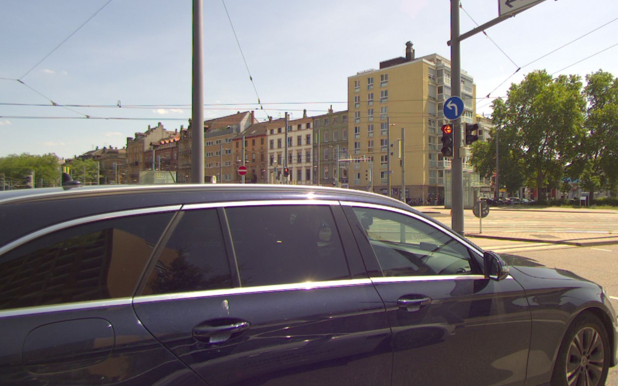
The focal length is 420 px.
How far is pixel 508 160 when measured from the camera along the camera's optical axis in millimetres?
66385

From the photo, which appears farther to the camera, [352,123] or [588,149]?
[352,123]

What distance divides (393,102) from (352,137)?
9.98 m

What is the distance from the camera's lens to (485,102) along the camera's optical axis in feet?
227

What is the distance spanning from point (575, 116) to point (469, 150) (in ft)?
67.8

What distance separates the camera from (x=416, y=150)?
223 feet

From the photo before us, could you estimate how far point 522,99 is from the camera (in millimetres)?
63608

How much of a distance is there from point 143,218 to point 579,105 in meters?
73.1

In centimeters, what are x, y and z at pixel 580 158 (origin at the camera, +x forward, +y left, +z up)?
(6126, -4012, 485)

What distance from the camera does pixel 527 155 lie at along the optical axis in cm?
6943

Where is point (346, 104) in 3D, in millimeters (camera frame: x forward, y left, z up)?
(78355, -6899, 15703)

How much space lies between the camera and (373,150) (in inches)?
2913

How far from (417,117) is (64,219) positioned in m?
69.6

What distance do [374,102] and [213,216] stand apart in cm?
7444

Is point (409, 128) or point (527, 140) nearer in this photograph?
point (527, 140)

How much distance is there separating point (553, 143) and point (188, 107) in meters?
64.1

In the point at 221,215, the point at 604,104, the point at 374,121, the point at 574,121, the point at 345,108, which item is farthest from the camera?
the point at 345,108

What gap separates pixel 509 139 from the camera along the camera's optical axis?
62801mm

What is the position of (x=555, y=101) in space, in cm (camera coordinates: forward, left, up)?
(5606, -3330, 1194)

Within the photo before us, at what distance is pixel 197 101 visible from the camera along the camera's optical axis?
30.2 ft

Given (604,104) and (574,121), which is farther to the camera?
(574,121)

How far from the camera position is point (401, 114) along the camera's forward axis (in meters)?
70.0

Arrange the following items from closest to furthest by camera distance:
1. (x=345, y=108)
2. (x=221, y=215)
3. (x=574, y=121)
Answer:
(x=221, y=215) < (x=574, y=121) < (x=345, y=108)
